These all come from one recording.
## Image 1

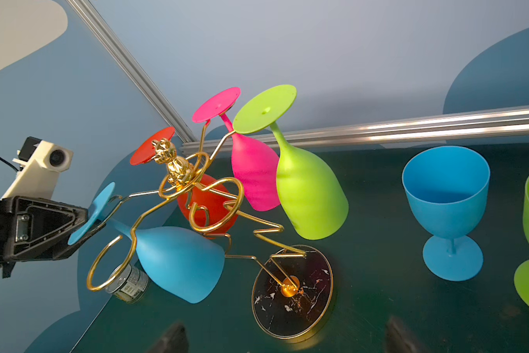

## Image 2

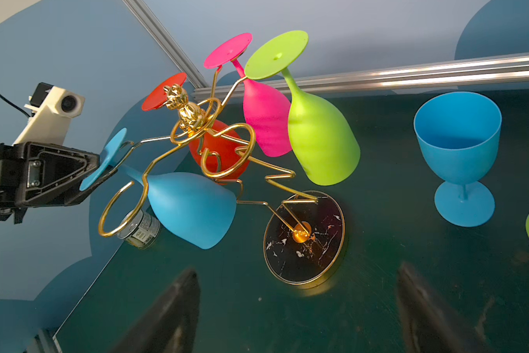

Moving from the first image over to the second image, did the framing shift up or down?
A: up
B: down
B

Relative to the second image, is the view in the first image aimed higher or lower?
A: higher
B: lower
A

